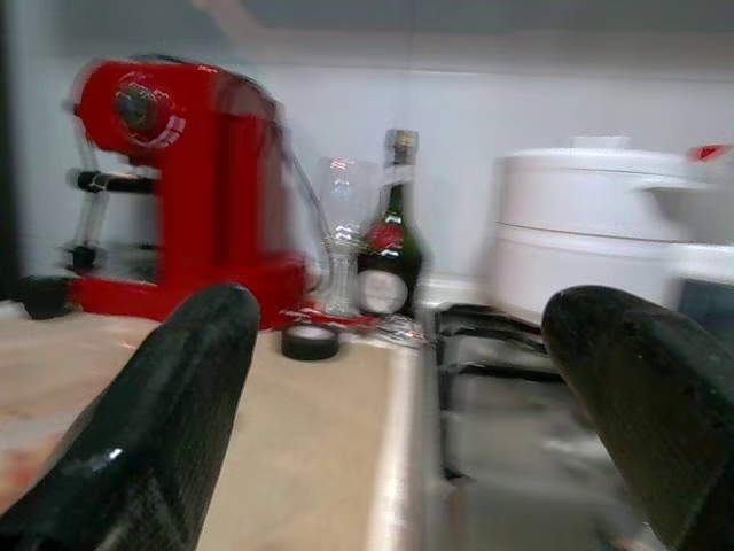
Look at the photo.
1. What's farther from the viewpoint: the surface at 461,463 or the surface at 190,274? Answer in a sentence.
Between the surface at 461,463 and the surface at 190,274, the more distant from the lens is the surface at 190,274.
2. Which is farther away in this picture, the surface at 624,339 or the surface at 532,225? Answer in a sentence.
Comparing how far the surface at 624,339 and the surface at 532,225 are from the camera, the farther is the surface at 532,225.
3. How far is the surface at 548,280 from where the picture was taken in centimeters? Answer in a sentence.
The z-distance from the camera to the surface at 548,280 is 44.3 cm.
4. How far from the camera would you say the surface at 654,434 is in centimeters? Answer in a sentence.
The camera is separated from the surface at 654,434 by 7.0 cm.
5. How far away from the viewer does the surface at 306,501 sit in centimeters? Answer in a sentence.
The distance between the lens and the surface at 306,501 is 24.4 cm.
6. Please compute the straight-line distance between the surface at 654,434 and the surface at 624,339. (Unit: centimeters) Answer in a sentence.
Going straight from the surface at 654,434 to the surface at 624,339 covers 1.5 cm.
